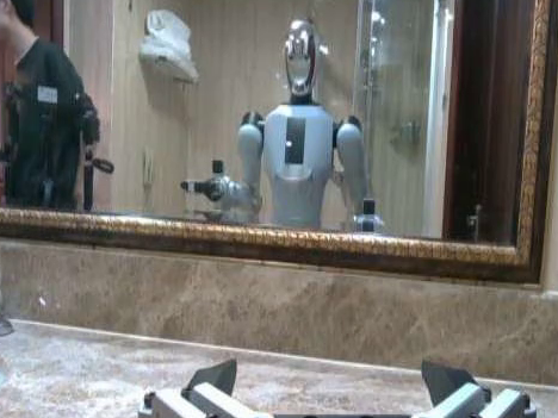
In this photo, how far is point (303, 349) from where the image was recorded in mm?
705

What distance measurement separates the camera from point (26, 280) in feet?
2.73

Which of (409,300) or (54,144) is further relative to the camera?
(54,144)

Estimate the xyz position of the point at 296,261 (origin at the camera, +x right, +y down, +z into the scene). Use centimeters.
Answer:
(3.3, 7.3, 70.9)

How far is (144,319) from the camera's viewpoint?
0.78 metres

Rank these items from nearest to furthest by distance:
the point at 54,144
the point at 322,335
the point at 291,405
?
1. the point at 291,405
2. the point at 322,335
3. the point at 54,144

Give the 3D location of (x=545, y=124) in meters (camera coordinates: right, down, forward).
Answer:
(0.444, -0.106, 0.616)

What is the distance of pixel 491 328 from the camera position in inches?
24.78

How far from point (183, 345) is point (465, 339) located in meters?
0.52

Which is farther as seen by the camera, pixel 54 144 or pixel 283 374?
pixel 54 144

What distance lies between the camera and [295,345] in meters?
0.71

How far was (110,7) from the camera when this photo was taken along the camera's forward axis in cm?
227.1

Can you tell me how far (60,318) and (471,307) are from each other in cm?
80.3

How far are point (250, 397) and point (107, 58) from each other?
209.6 centimetres

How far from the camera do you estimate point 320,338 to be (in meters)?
0.70

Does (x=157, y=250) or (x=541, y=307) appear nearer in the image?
(x=541, y=307)

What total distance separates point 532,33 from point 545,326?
1.199 feet

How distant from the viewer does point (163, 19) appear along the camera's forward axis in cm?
262.0

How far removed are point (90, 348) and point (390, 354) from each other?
0.55 m

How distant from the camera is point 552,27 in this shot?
0.62 m

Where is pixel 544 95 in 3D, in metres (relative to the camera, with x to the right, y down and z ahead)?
(0.441, -0.142, 0.617)

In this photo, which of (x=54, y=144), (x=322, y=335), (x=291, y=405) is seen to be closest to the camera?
(x=291, y=405)

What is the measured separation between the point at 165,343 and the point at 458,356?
0.54m
